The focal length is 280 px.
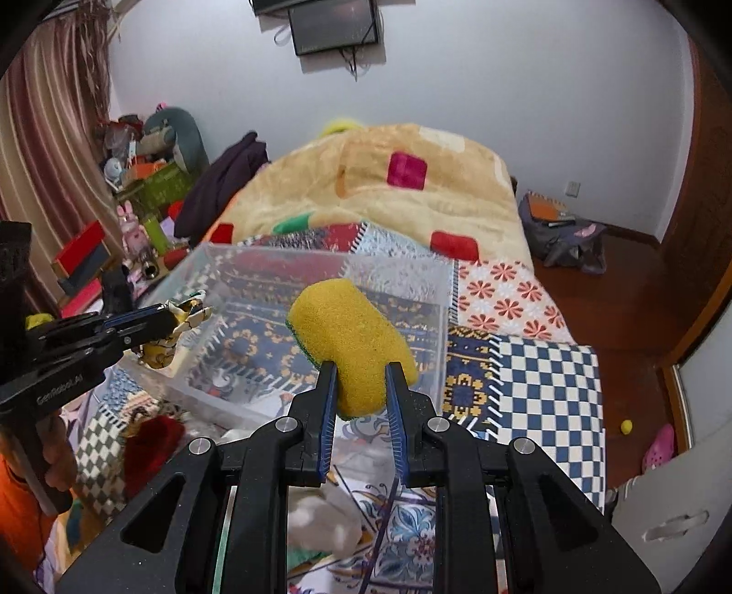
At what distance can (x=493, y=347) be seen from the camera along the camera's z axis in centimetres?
24.8

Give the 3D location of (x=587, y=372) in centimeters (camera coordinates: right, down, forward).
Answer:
(23.4, 7.0, 21.2)

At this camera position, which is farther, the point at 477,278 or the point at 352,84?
the point at 352,84

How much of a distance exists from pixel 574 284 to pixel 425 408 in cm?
133.2

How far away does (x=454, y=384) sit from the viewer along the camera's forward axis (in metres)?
0.226

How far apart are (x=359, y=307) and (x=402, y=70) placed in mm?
1383

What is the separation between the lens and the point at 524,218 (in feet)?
3.662

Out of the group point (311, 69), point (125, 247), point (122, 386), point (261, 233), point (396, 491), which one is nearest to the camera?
point (396, 491)

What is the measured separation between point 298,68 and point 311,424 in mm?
1552

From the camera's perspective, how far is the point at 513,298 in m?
0.356

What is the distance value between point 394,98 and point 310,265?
1274 millimetres

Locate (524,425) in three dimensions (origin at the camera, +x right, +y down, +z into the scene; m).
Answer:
(0.139, 0.102, 0.191)

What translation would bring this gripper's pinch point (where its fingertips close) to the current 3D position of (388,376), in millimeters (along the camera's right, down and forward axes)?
(10, -9, -26)

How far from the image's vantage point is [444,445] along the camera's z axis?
0.067 metres

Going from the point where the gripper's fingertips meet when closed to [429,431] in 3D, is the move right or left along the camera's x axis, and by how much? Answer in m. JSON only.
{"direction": "right", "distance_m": 0.019}

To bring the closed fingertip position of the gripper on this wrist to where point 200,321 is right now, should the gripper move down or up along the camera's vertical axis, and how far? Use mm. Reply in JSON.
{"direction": "up", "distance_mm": 23}

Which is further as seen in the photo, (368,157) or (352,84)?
(352,84)

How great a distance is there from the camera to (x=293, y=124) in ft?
4.137

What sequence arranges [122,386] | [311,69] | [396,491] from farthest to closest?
[311,69], [122,386], [396,491]

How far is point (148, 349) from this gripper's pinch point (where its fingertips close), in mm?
150

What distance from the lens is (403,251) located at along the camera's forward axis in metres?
0.422

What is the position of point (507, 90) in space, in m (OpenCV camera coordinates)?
(0.697, -0.996, 0.897)

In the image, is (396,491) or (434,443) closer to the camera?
(434,443)

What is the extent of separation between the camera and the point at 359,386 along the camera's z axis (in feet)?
0.349

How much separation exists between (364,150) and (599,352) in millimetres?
1056

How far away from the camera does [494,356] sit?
241 mm

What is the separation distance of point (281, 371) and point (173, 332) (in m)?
0.108
